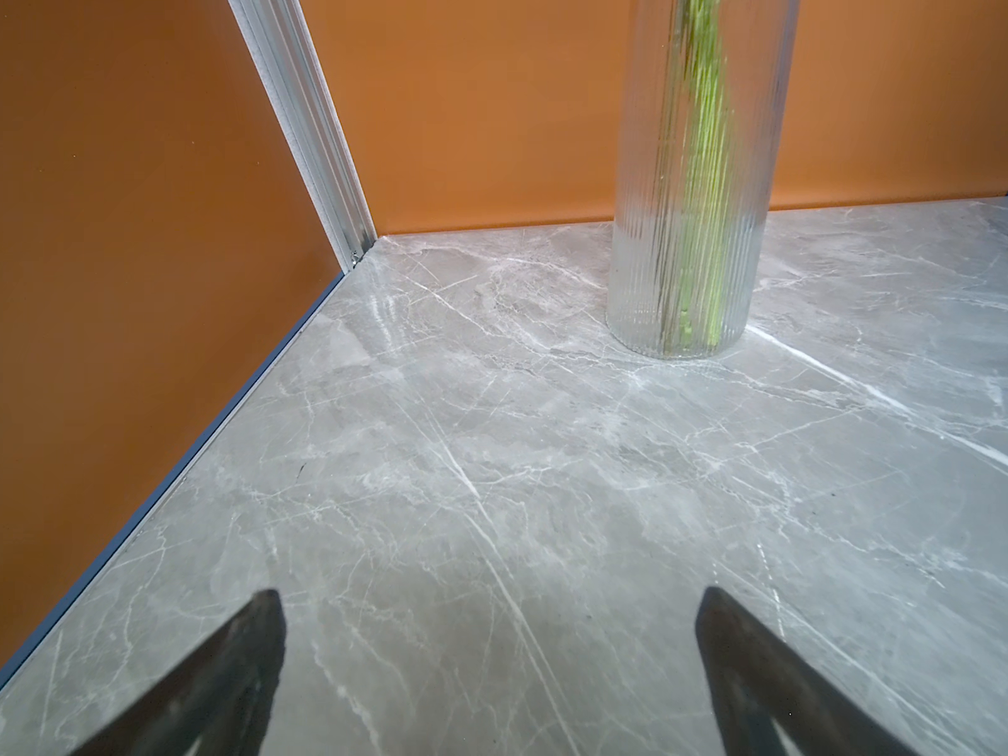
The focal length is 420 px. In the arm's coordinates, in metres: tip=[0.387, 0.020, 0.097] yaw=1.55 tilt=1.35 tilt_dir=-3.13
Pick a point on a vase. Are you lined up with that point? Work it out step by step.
Vase: pixel (710, 51)
Where the gripper would land if it went straight down: (524, 726)
Gap right in the image ≈ 0.108 m
Gap up in the image ≈ 0.180 m
Image right, in the arm's axes = (cos(yaw), sin(yaw)) = (cos(1.55), sin(1.55)) = (0.021, 1.000)
Image up, in the arm's axes = (-sin(yaw), cos(yaw)) = (-1.000, 0.021)
Move = gap right · image right + gap up · image up = 0.108 · (0.021, 1.000) + 0.180 · (-1.000, 0.021) = (-0.178, 0.112) m
New position = tip + move = (0.387, 0.020) + (-0.178, 0.112) = (0.209, 0.132) m
Distance to move = √((-0.178)² + 0.112²) = 0.210 m
Lined up (within 0.02 m)? 0.210 ≥ 0.02, so no
